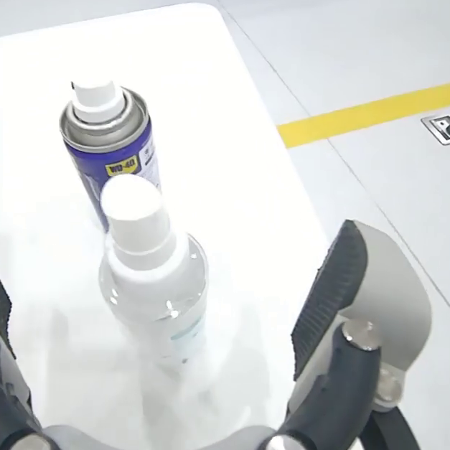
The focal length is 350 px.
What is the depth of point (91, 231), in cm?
24.3
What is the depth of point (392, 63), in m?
1.24
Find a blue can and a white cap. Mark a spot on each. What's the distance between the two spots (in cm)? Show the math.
Blue can: pixel (110, 148), depth ≈ 16.0 cm
White cap: pixel (97, 103), depth ≈ 14.7 cm
Offset across the image ≈ 1.7 cm
Depth offset = 16.0 − 14.7 = 1.3 cm
Straight-line distance = √(offset across the image² + depth offset²) = √(1.7² + 1.3²) = 2.1 cm
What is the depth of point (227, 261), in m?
0.23
